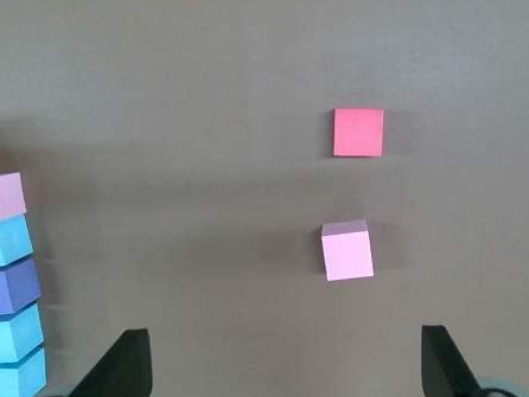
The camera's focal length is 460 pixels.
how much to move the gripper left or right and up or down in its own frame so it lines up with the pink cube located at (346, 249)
Right by 5.3 centimetres, down by 9.4 centimetres.

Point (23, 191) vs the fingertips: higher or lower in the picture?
Higher.

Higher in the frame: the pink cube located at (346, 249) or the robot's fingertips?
The pink cube located at (346, 249).

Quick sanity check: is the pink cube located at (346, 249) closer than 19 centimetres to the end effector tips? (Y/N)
N.

